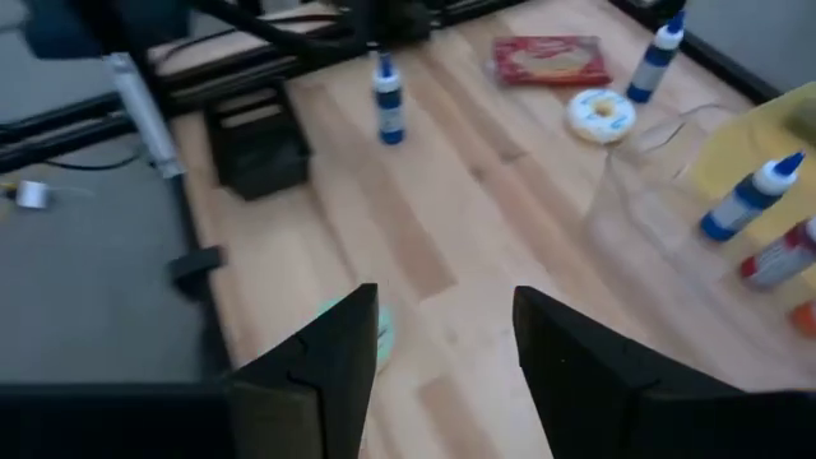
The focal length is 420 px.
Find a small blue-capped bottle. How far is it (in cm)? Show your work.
Position in the image: (386, 75)
Opposite edges: (385, 52), (391, 142)
Apparent span = sqrt((391 - 385)**2 + (142 - 52)**2) = 90 px
Physical span ~ 10.9 cm
Depth = focal length * physical span / apparent span = 420 * 10.9 / 90 = 50.9 cm
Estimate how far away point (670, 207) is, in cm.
47.9
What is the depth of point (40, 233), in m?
1.36
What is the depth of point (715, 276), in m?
0.43
